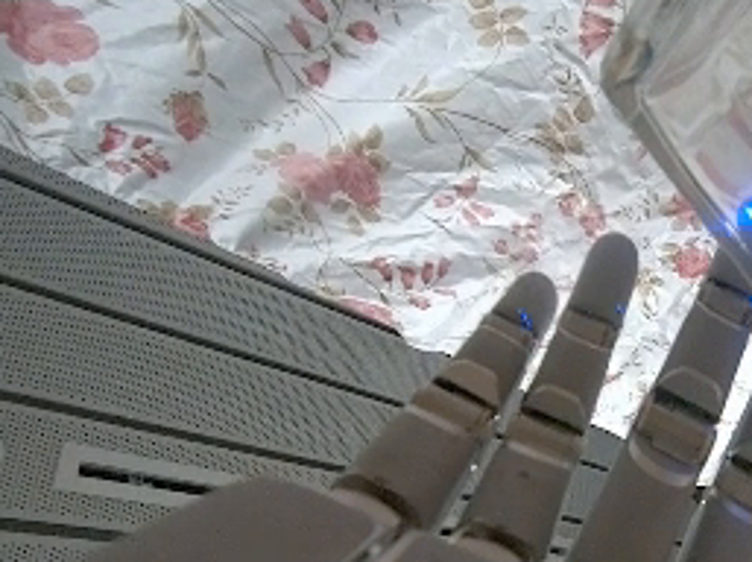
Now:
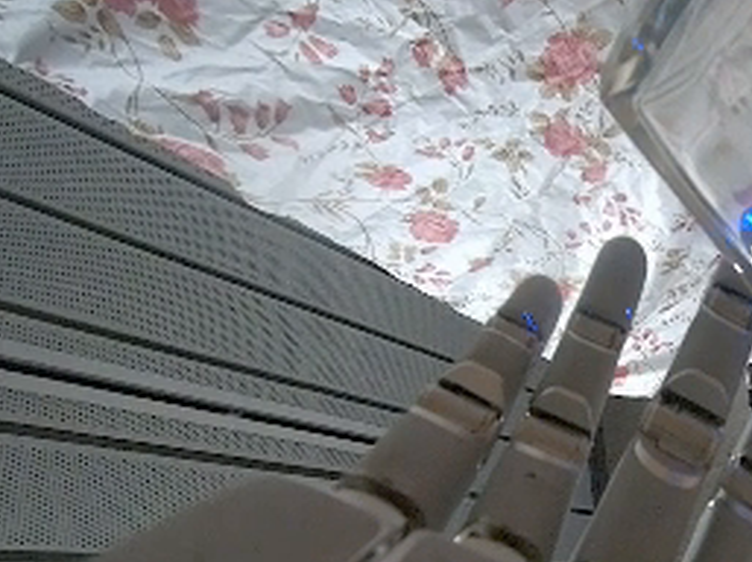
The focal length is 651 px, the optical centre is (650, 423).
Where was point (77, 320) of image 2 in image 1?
[257, 446]
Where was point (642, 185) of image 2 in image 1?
out of view
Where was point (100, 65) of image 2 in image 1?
[300, 246]
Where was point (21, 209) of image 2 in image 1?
[217, 354]
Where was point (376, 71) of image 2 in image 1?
[525, 225]
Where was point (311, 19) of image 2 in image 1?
[473, 189]
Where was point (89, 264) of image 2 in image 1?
[267, 396]
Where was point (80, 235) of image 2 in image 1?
[261, 372]
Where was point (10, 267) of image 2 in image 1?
[207, 405]
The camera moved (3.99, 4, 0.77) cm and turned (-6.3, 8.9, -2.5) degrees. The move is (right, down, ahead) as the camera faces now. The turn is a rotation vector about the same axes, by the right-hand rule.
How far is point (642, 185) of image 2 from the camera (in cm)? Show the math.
Match in image 1: out of view, so can't triangulate
Depth ≈ 81.4 cm
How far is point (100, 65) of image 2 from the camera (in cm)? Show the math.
Match in image 1: (300, 246)
Lens distortion: small, but non-square pixels can throw off triangulation
Depth ≈ 61.2 cm
